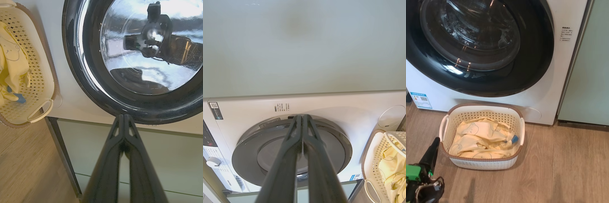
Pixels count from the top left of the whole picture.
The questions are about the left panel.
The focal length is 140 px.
What distance is the point at <44, 102> from the camera at?
Answer: Measured from the camera, the point at <44, 102> is 491 millimeters away.
Guess how far the point at <172, 40> is from the lens.
Answer: The estimated depth of the point at <172, 40> from the camera is 343 millimeters.
Judging from the image, how far is the point at <35, 148> from the point at <172, 40>?
Answer: The actual distance between the point at <35, 148> and the point at <172, 40> is close to 683 millimeters.
What's the depth of the point at <100, 23> in this frame?
Answer: The point at <100, 23> lies at roughly 384 millimeters from the camera.
Is the point at <5, 168> more in the foreground than the point at <35, 148>? (yes/no)
Answer: yes
how far is it the point at <28, 189> to the point at <18, 158>
Answer: The straight-line distance between the point at <28, 189> and the point at <18, 158> is 168 millimeters.
How far does the point at <28, 189> lie from the point of view of this shot?
Answer: The point at <28, 189> appears at a camera distance of 636 millimeters.
Is the separation between the point at <18, 158> and the camera under 290 millimeters? (yes/no)
Answer: no
